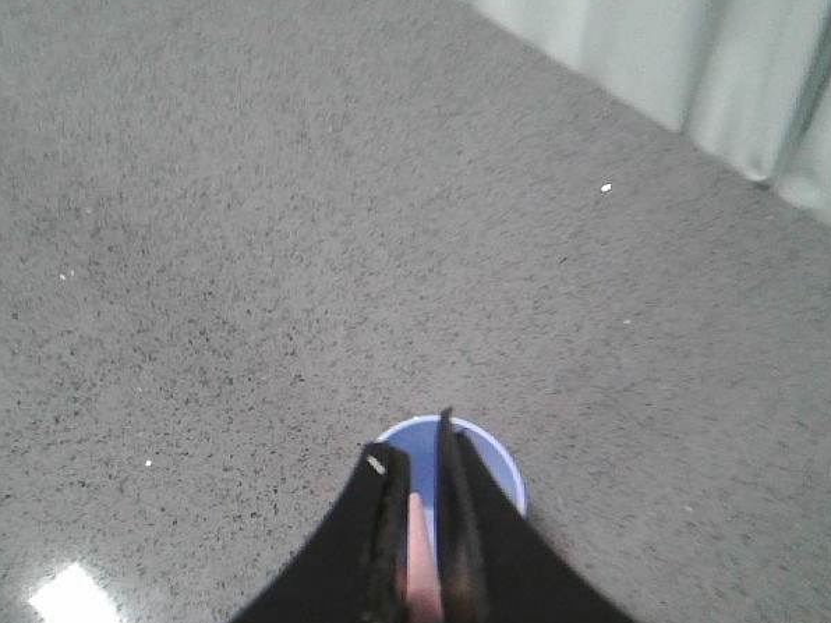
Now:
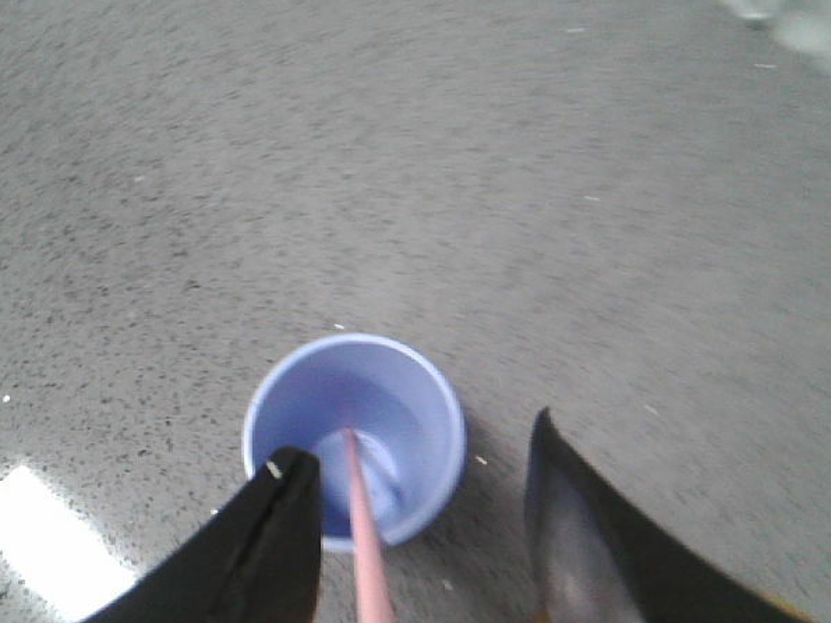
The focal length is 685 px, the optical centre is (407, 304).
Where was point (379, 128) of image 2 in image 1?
[451, 261]
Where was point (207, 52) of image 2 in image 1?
[316, 200]
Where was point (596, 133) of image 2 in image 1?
[631, 269]
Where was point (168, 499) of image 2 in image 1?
[272, 556]
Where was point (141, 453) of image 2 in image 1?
[252, 515]
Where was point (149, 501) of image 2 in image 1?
[257, 556]
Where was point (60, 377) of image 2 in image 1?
[192, 447]
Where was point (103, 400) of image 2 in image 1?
[225, 469]
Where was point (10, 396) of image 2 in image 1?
[152, 461]
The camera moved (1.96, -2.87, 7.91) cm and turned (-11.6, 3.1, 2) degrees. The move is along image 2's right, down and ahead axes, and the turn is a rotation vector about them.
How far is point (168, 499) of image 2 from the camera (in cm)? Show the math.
Match in image 1: (272, 556)
Lens distortion: small
With the camera's turn undone = (272, 556) rotated by (11.6, -3.1, -2) degrees = (247, 414)
Disparity in y = 414 - 499 = -85 px
Pixels from centre = 414 - 304 = 110 px
Depth = (focal length · move down - pixels from centre · move ahead) / disparity = (685 · (-2.87) - 110 · 7.91) / (-85) = (-1965.95 - 870.1) / (-85) = -2836.05 / (-85) = 33.4 cm
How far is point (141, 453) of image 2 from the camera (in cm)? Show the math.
Match in image 1: (252, 515)
Lens distortion: small
With the camera's turn undone = (252, 515) rotated by (11.6, -3.1, -2) degrees = (225, 378)
Disparity in x = 225 - 141 = 84 px
Pixels from centre = 225 - 407 = -182 px
Depth = (focal length · move right - pixels from centre · move ahead) / disparity = (685 · 1.96 - (-182) · 7.91) / 84 = (1342.6 - (-1439.62)) / 84 = 2782.22 / 84 = 33.1 cm
